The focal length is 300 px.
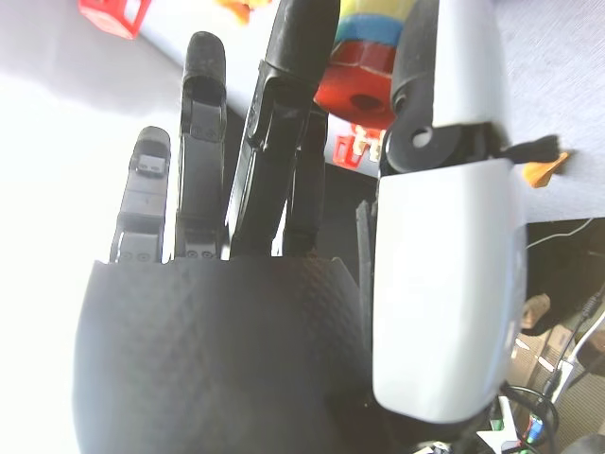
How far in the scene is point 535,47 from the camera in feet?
0.490

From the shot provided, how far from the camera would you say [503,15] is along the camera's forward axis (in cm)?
13.6

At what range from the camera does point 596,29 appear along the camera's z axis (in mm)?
125

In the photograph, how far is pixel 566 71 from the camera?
15.8 cm

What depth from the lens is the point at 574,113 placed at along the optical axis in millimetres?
196

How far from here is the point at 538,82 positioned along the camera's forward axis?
0.579 feet

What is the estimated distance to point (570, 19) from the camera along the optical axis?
0.410 feet
